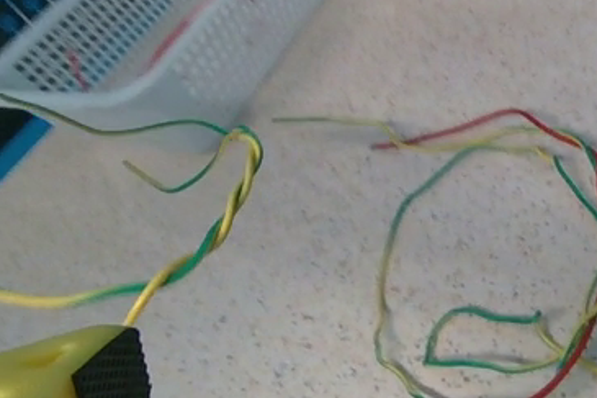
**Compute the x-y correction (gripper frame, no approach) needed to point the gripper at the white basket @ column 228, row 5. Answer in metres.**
It's 0.132 metres to the left and 0.070 metres down.

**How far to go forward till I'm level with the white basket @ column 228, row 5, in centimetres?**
42.2 centimetres ahead.

